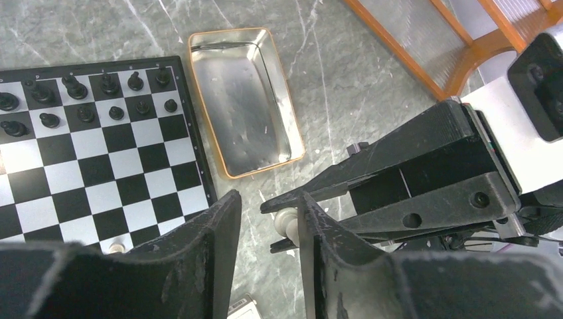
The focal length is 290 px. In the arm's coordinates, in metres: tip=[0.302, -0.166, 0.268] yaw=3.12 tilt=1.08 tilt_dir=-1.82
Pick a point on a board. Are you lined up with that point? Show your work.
Board: pixel (106, 182)
Going straight down, the gripper lands at: (203, 199)
Error right in the picture: about -0.112 m
Error up in the picture: about 0.018 m
Picture right, in the arm's axes = (cos(yaw), sin(yaw)) = (cos(3.12), sin(3.12)) = (-1.000, 0.022)
Picture up, in the arm's axes = (-sin(yaw), cos(yaw)) = (-0.022, -1.000)
Move = error right * picture right + error up * picture up = -0.112 * (-1.000, 0.022) + 0.018 * (-0.022, -1.000) = (0.112, -0.020) m
Target = tip + move = (0.302, -0.166) + (0.112, -0.020) = (0.414, -0.186) m
Length of the move = sqrt(0.112^2 + (-0.020)^2) = 0.114 m
Lined up (within 0.02 m)? 0.114 >= 0.02, so no
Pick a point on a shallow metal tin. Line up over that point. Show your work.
Shallow metal tin: pixel (235, 64)
Going straight down, the gripper lands at: (203, 199)
Error right in the picture: about 0.036 m
Error up in the picture: about 0.196 m
Picture right, in the arm's axes = (cos(yaw), sin(yaw)) = (cos(3.12), sin(3.12)) = (-1.000, 0.022)
Picture up, in the arm's axes = (-sin(yaw), cos(yaw)) = (-0.022, -1.000)
Move = error right * picture right + error up * picture up = 0.036 * (-1.000, 0.022) + 0.196 * (-0.022, -1.000) = (-0.040, -0.195) m
Target = tip + move = (0.302, -0.166) + (-0.040, -0.195) = (0.262, -0.361) m
Length of the move = sqrt((-0.040)^2 + (-0.195)^2) = 0.199 m
Lined up already (within 0.02 m)? 0.199 >= 0.02, so no
